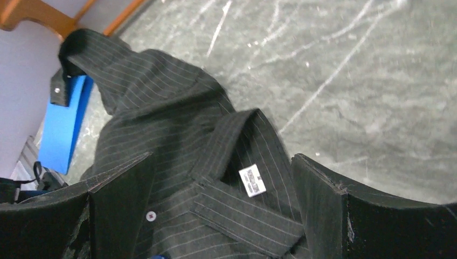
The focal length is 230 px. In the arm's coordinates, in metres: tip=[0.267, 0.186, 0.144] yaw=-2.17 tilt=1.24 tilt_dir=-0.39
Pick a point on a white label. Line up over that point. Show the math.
White label: pixel (252, 179)
Where the gripper would land: (291, 177)
Offset right in the image ≈ -0.042 m
Offset up in the image ≈ -0.001 m
Image right, in the arm's axes = (cos(yaw), sin(yaw)) = (cos(-2.17), sin(-2.17)) = (-0.564, -0.826)
Image up, in the arm's axes = (-sin(yaw), cos(yaw)) = (0.826, -0.564)
Move = offset right × image right + offset up × image up = -0.042 × (-0.564, -0.826) + (-0.001) × (0.826, -0.564) = (0.023, 0.035) m
New position = tip + move = (0.267, 0.186) + (0.023, 0.035) = (0.290, 0.221) m
Distance to move = √(0.023² + 0.035²) = 0.042 m
Lined up before the move (within 0.02 m)? 0.042 ≥ 0.02, so no
